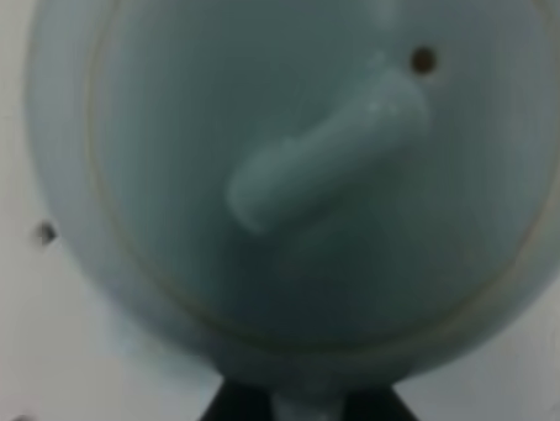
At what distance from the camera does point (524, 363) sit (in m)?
0.242

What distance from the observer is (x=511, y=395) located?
245mm

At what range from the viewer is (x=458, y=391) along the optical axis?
0.249 m

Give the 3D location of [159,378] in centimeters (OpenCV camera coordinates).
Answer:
(-4.3, 6.0, 27.4)

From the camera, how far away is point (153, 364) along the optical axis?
27.3 cm

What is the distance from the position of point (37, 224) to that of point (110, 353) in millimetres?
54

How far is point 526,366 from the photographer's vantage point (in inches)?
9.53

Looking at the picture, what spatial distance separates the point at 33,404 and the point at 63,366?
0.069ft

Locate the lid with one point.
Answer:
(328,117)

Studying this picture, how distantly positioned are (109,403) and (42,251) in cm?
6.1

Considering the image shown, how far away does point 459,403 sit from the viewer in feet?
0.818

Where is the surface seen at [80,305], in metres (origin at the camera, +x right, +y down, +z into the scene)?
(-0.072, 0.034, 0.276)

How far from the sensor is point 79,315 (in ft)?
0.907

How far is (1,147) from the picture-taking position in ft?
0.890
